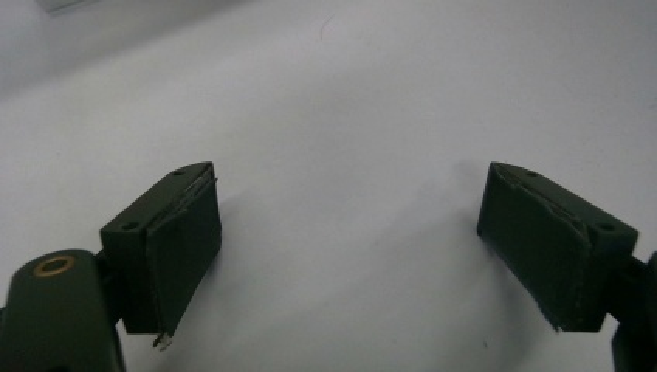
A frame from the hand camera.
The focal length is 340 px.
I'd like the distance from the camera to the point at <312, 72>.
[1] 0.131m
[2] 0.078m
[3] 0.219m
[1] 0.131m
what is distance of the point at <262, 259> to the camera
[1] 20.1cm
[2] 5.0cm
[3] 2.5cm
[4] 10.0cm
[4] 10.0cm
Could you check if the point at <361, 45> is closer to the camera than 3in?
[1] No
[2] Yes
[1] No
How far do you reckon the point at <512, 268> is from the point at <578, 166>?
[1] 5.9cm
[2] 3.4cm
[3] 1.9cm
[1] 5.9cm
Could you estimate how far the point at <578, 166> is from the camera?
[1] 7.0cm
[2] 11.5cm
[2] 11.5cm
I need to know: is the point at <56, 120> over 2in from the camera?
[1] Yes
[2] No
[1] Yes
